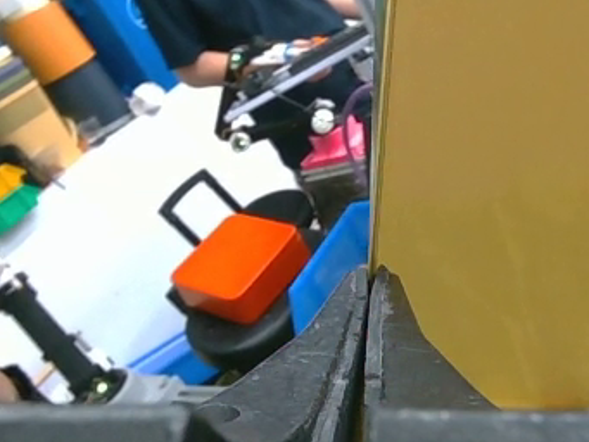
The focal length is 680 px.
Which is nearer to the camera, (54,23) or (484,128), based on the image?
(484,128)

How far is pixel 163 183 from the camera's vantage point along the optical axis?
254.2 centimetres

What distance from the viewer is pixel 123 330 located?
2497 millimetres

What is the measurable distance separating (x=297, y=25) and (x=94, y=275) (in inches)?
48.21

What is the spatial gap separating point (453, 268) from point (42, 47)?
2.607 meters

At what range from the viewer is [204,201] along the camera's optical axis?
192.5 cm

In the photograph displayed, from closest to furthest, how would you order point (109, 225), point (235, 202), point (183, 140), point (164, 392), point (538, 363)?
point (538, 363)
point (164, 392)
point (235, 202)
point (109, 225)
point (183, 140)

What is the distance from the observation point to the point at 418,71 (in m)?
0.133

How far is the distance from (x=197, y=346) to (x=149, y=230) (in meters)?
1.340

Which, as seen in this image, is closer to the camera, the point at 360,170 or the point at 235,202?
the point at 360,170

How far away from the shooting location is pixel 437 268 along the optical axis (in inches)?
5.86

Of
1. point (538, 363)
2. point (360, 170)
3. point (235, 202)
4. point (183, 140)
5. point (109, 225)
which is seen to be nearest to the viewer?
point (538, 363)

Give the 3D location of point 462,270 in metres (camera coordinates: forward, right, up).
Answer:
(0.151, 0.038, -0.011)

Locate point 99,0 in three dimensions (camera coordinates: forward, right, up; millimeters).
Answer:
(2599, -709, 812)

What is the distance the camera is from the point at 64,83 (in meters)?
2.582

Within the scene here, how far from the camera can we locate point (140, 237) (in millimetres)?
2494

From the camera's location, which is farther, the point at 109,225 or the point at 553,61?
the point at 109,225

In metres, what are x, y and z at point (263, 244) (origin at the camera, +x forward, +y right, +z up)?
(1.258, -0.053, -0.042)

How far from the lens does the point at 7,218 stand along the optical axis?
2.221 meters

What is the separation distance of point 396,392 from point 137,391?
1.044 m

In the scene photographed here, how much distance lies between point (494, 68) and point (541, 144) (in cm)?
2.2

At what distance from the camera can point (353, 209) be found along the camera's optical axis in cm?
106.8

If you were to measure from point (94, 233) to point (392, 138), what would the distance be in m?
2.400
